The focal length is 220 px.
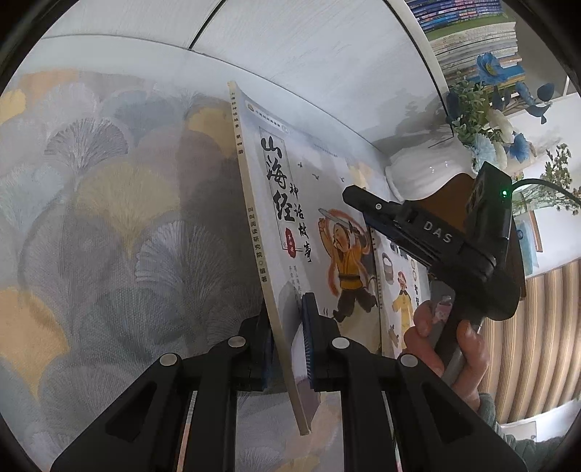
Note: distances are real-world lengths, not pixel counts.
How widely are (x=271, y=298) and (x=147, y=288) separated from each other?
0.06m

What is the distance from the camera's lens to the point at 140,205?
3.79 inches

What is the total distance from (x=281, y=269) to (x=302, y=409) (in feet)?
0.25

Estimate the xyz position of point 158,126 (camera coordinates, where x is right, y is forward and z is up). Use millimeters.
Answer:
(-83, 112, 74)

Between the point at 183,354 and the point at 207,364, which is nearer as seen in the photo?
the point at 207,364

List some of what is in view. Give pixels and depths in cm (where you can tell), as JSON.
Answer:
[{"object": "thin grey book", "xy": [291, 203]}, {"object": "cloth", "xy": [109, 203], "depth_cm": 8.4}]

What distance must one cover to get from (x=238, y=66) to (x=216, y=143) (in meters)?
0.14

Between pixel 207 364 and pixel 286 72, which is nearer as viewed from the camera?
pixel 207 364

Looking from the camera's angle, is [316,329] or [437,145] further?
[437,145]

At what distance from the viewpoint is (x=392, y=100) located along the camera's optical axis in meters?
0.27

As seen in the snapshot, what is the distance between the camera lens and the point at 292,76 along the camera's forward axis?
0.22 metres

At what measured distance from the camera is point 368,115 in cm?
30.9

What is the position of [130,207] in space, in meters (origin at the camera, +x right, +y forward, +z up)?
(-0.080, 0.092, 0.017)

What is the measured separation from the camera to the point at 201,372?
0.208 feet

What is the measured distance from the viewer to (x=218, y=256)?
4.73 inches

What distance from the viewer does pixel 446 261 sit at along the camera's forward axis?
0.13 metres

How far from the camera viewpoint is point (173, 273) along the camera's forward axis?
0.328 ft

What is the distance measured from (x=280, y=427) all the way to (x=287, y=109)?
0.933 ft
